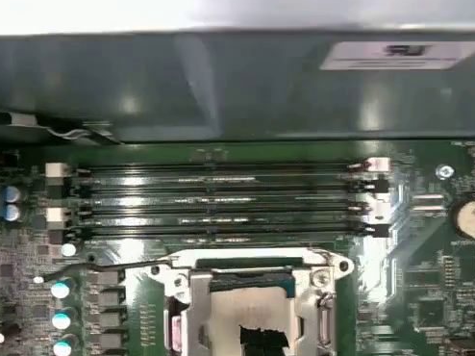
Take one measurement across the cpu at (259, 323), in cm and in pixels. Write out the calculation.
True size ≈ 4.0 cm
Opposite edges: (207, 329), (289, 320)
Size in the image = sqrt((289 - 207)^2 + (329 - 320)^2) = 82 px
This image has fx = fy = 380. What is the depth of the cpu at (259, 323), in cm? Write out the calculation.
Depth = focal length * true size / size in the image = 380 * 4.0 / 82 = 18.5 cm
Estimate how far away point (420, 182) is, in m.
0.19
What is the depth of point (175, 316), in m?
0.19
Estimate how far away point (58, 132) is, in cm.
16.5
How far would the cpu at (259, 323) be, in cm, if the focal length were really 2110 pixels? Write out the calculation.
Depth = focal length * true size / size in the image = 2110 * 4.0 / 82 = 102.9 cm
